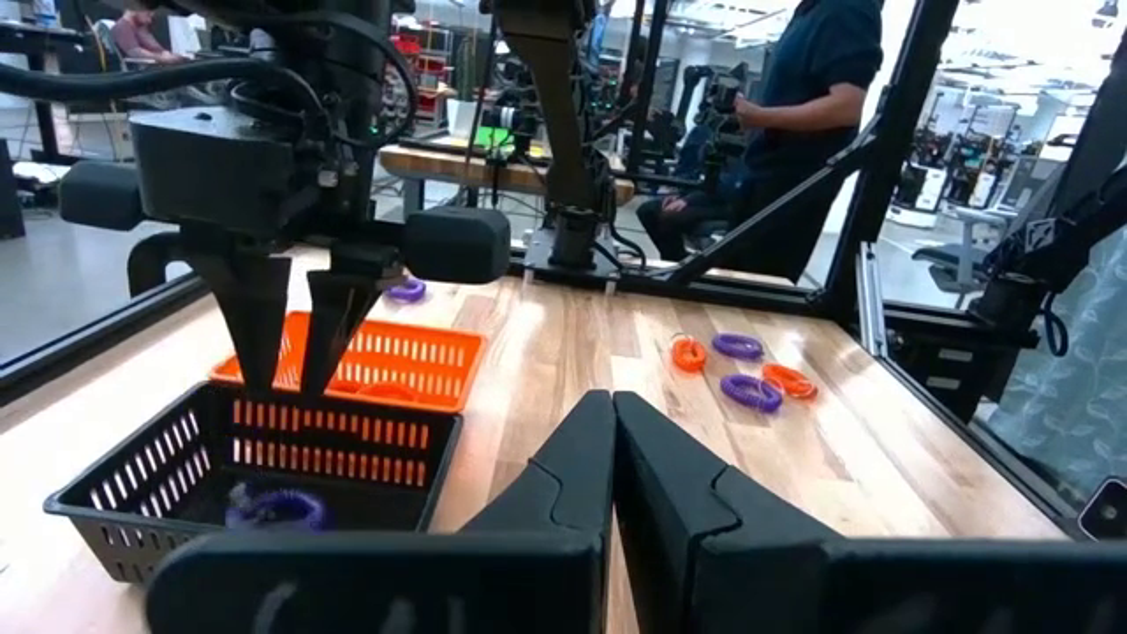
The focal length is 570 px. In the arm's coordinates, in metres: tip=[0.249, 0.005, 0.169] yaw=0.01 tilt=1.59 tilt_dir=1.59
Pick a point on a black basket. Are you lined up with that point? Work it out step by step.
Black basket: at (354, 451)
Spot straight below the gripper: below the picture
Error right in the picture ≈ -0.123 m
Error up in the picture ≈ 0.204 m
Picture right, in the arm's axes = (cos(yaw), sin(yaw)) = (cos(0.01), sin(0.01)) = (1.000, 0.010)
Picture up, in the arm's axes = (-sin(yaw), cos(yaw)) = (-0.010, 1.000)
Move = error right × picture right + error up × picture up = -0.123 × (1.000, 0.010) + 0.204 × (-0.010, 1.000) = (-0.125, 0.203) m
New position = tip + move = (0.249, 0.005) + (-0.125, 0.203) = (0.124, 0.208) m
Length of the move = √((-0.125)² + 0.203²) = 0.238 m
Lined up (within 0.02 m)? 0.238 ≥ 0.02, so no
